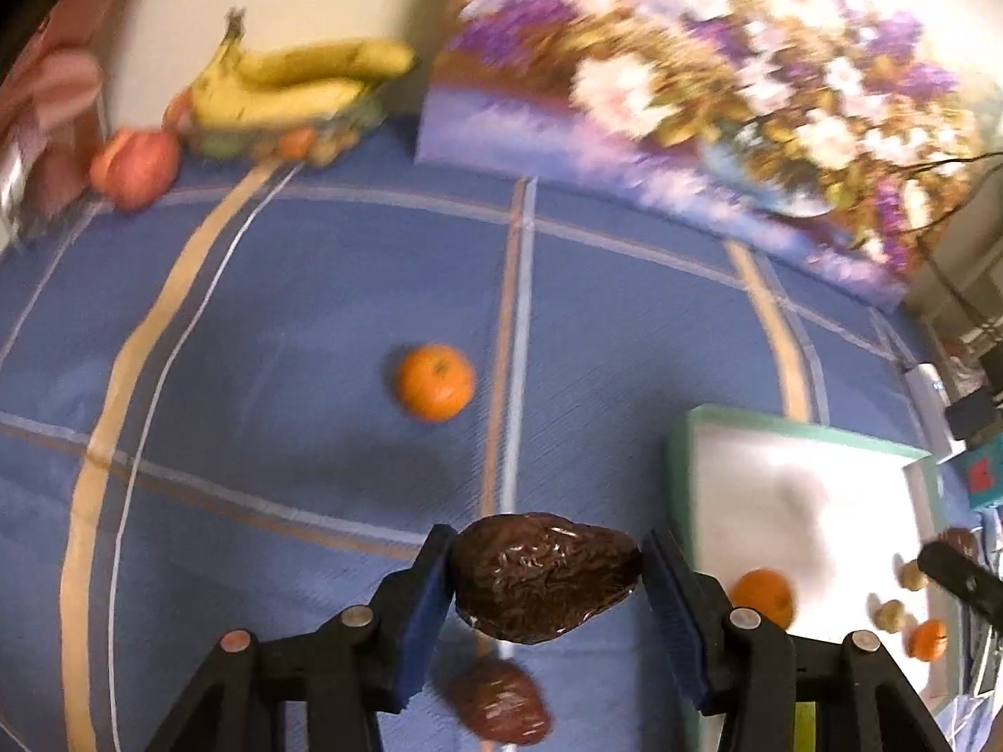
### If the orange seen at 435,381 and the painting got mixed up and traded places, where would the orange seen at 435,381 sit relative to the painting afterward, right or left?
Right

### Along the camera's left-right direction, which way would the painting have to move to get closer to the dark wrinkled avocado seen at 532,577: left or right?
Left

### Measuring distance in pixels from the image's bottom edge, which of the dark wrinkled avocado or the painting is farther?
The painting

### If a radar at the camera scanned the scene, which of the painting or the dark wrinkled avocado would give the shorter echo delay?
The dark wrinkled avocado

